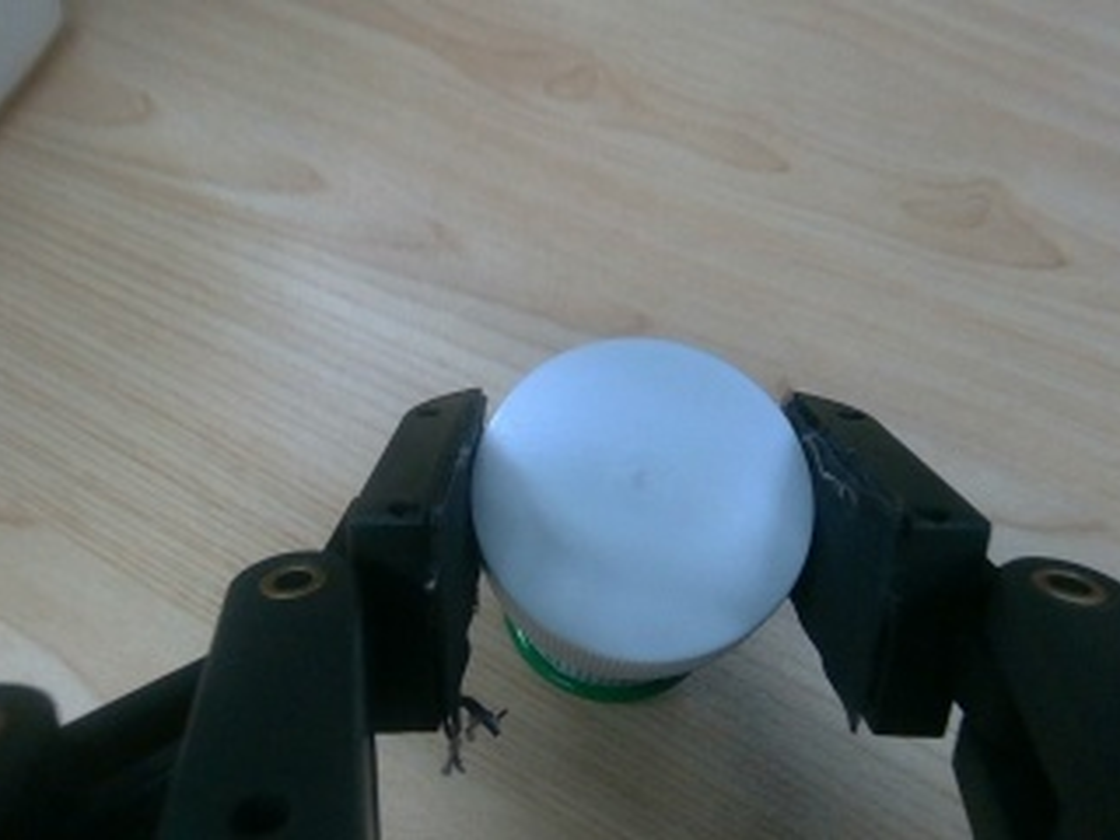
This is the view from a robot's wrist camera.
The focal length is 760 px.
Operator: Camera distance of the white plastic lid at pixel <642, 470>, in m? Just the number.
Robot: 0.082
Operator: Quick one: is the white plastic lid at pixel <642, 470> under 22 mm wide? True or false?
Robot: false
